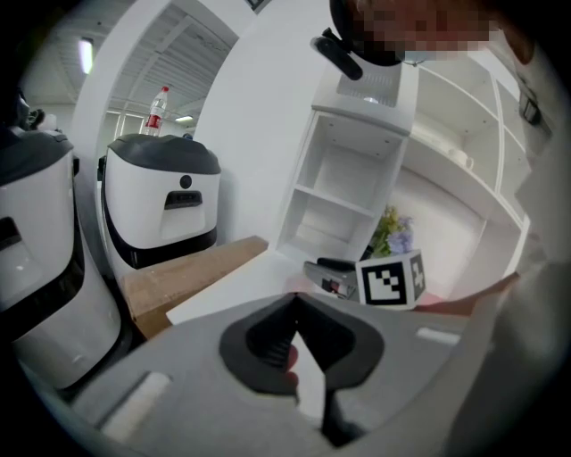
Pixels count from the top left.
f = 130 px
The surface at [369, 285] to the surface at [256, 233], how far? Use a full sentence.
The distance separating the surface at [369, 285] and the surface at [256, 233] is roughly 0.706 meters.

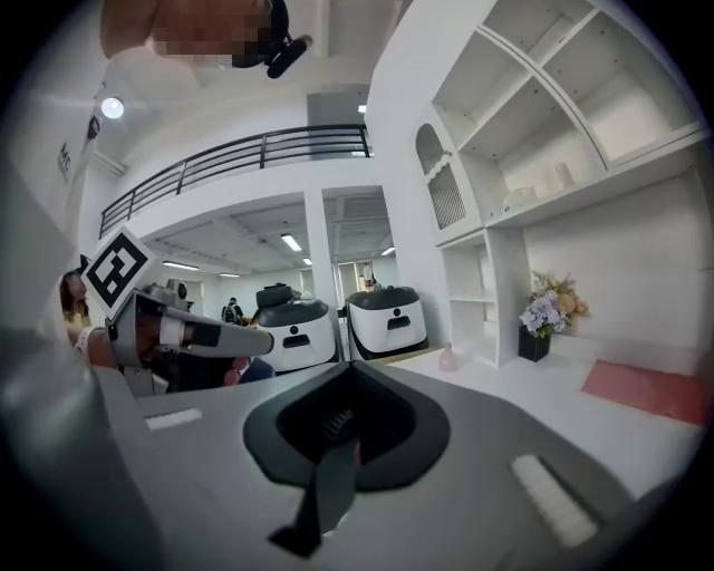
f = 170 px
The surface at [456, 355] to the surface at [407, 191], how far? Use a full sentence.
The distance separating the surface at [456, 355] and the surface at [407, 191] is roughly 1.322 meters.

